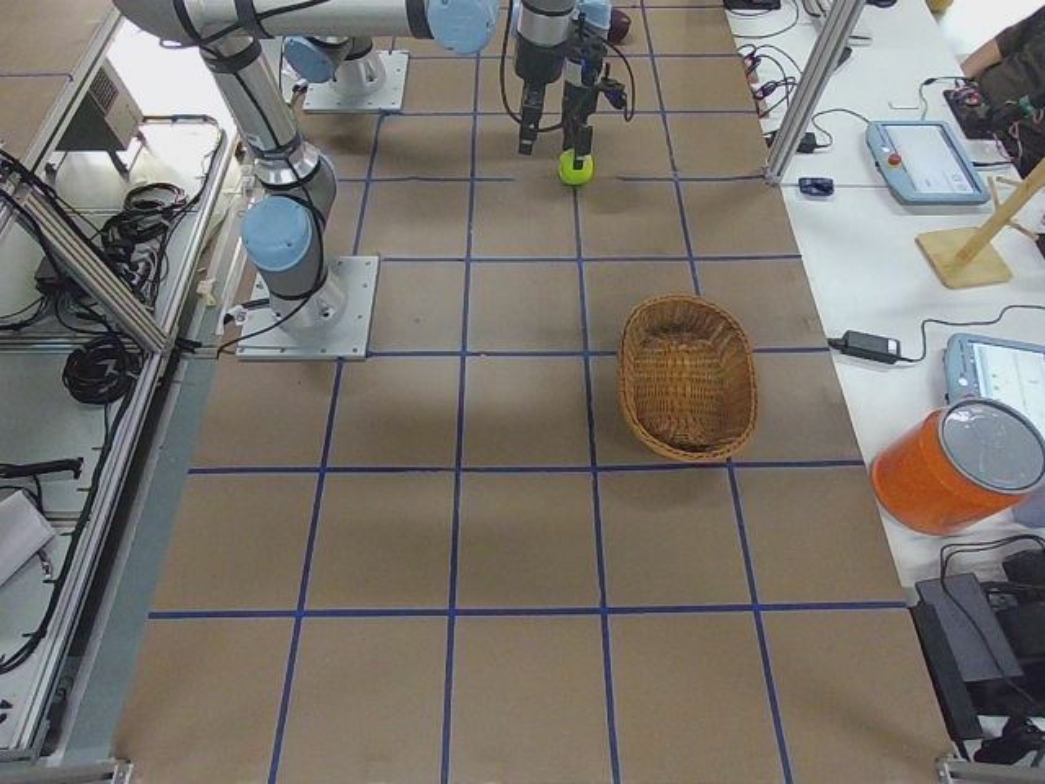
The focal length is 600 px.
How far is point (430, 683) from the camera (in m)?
0.90
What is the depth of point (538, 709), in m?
0.88
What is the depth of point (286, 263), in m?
1.04
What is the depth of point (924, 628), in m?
0.93
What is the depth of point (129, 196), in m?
2.30
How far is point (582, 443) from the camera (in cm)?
108.7
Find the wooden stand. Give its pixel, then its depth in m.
(967, 257), 1.365 m
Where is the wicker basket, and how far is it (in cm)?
(688, 373), 113.6 cm
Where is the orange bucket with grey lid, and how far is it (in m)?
(952, 466), 0.924 m
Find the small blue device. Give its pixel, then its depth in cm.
(810, 185), 149.1 cm
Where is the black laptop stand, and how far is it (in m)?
(982, 644), 0.903 m
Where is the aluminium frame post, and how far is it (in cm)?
(833, 36), 110.5 cm
